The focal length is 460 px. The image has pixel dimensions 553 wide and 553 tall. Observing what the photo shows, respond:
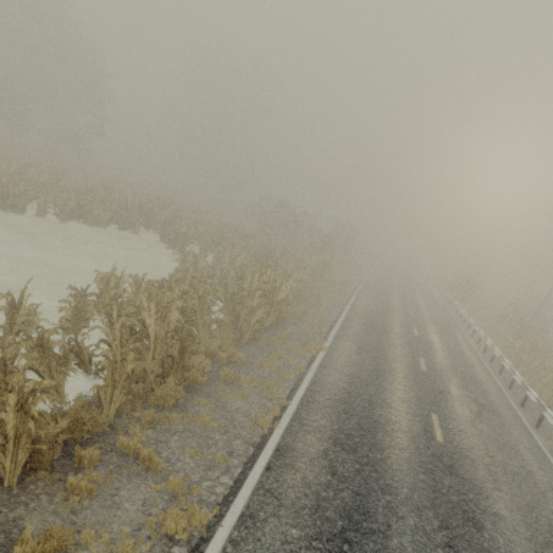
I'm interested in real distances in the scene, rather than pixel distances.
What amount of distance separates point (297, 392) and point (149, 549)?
614 cm

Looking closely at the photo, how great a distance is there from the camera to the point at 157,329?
9812 millimetres

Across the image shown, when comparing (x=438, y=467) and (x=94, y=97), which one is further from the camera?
(x=94, y=97)

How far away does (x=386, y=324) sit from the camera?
72.1 ft

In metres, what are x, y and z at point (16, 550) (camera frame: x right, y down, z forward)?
(-2.70, 2.86, 4.63)

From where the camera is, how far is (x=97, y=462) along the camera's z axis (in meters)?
6.74

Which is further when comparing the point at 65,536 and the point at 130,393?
the point at 130,393

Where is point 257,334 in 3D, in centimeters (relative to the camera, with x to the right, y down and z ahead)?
(-57, 189, 1439)

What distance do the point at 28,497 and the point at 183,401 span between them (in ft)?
12.5

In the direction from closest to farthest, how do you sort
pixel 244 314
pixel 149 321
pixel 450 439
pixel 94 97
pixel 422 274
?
pixel 149 321 < pixel 450 439 < pixel 244 314 < pixel 94 97 < pixel 422 274

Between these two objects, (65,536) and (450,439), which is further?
(450,439)

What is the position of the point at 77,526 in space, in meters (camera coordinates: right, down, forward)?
(-2.47, 3.11, 5.52)

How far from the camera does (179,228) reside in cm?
2664

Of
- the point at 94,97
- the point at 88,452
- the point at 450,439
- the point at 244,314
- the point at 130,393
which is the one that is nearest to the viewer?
the point at 88,452

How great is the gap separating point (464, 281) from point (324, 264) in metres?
21.5

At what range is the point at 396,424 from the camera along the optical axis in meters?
10.7

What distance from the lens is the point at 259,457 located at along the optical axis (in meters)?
7.87
